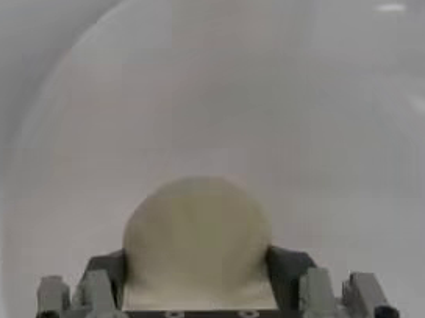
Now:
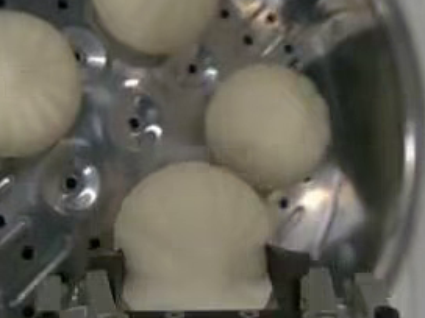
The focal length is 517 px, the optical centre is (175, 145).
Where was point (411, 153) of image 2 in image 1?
out of view
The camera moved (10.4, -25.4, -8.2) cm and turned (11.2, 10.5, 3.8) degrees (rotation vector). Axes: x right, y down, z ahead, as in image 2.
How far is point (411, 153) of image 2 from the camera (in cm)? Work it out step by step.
In image 1: out of view, so can't triangulate
Depth ≈ 27.1 cm
